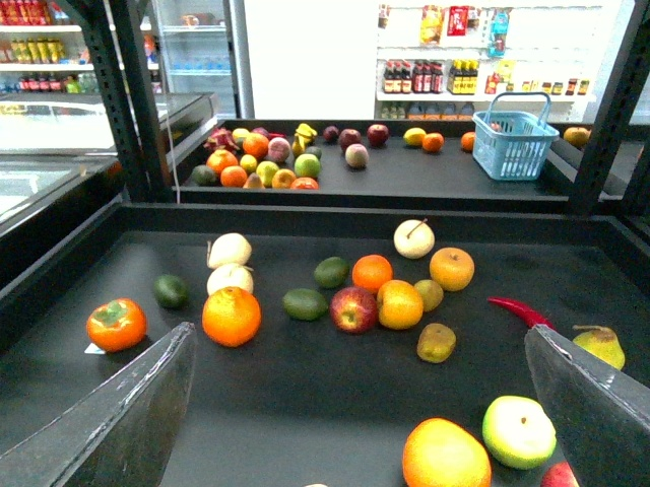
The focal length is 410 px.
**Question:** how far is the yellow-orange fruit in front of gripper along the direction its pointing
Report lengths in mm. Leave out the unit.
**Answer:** 190

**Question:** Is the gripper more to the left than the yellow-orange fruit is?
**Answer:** Yes

